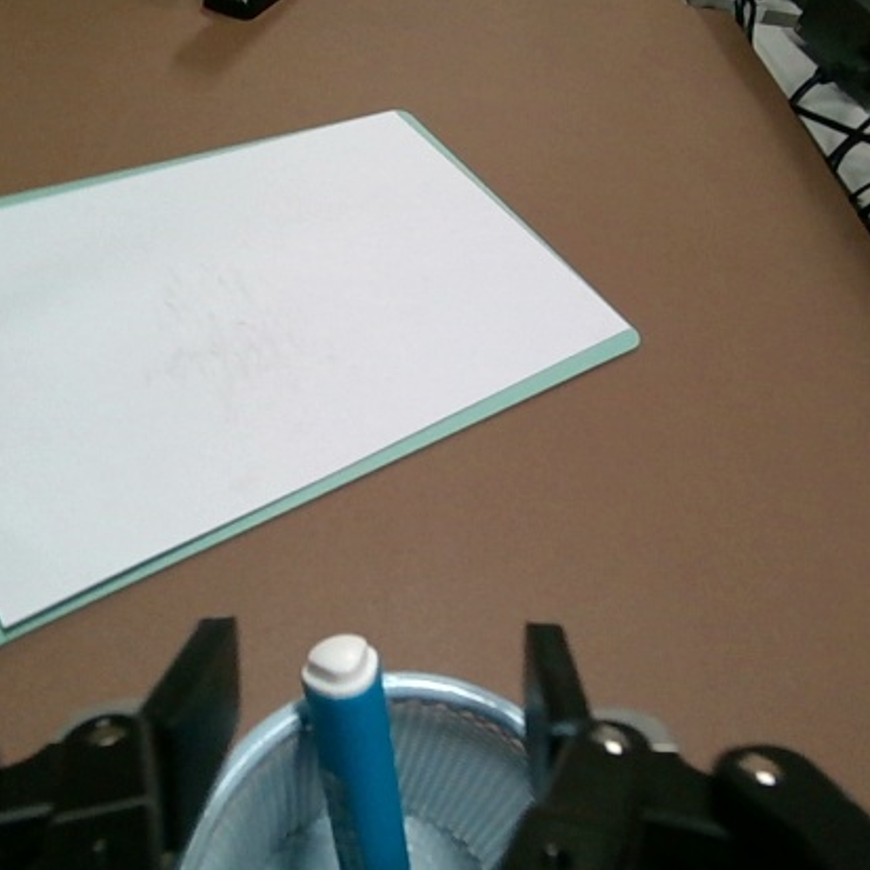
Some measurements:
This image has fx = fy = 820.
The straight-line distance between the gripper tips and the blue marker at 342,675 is 1.3 cm.
